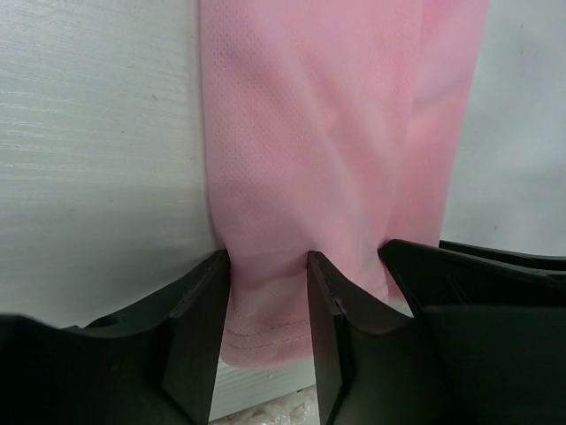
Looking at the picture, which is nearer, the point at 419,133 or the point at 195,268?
the point at 195,268

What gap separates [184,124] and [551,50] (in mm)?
291

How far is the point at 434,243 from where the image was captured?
8.22 inches

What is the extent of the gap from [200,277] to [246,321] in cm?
5.0

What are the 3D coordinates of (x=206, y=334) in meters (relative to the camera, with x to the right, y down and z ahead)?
(-0.022, 0.035, 0.103)

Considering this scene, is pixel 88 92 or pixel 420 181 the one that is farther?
pixel 420 181

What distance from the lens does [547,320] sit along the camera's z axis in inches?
1.33

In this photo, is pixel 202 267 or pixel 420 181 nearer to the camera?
pixel 202 267

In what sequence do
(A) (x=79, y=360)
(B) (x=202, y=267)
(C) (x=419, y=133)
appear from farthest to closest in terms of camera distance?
(C) (x=419, y=133) > (B) (x=202, y=267) > (A) (x=79, y=360)

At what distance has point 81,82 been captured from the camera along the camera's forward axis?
0.105 meters

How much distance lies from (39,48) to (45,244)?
0.059 m

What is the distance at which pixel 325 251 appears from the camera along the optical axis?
15.9 centimetres

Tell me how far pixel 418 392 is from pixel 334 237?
0.125 metres

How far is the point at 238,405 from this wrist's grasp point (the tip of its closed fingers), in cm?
8.5

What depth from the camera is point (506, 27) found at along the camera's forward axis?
0.220 meters

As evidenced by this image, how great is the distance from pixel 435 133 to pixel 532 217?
7.99 inches

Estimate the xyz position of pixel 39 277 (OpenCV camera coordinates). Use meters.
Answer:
(-0.079, 0.020, 0.113)

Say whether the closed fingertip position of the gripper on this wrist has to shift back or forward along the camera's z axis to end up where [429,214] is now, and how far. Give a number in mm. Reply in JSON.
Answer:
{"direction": "forward", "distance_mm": 55}

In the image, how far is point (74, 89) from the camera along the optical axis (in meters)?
0.105

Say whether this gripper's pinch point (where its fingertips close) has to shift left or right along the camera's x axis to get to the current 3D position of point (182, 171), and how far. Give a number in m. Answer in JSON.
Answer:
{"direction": "left", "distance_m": 0.031}

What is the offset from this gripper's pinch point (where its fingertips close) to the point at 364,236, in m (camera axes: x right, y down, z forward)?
(0.049, -0.007, 0.028)

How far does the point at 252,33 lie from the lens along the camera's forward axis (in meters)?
0.120

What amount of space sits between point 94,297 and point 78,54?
0.081 metres

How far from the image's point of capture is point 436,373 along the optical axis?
31mm

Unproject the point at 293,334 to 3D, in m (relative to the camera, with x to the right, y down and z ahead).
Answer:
(0.006, 0.054, 0.159)

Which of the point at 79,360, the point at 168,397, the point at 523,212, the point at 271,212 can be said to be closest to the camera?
the point at 79,360

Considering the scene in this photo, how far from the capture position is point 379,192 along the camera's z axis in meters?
0.174
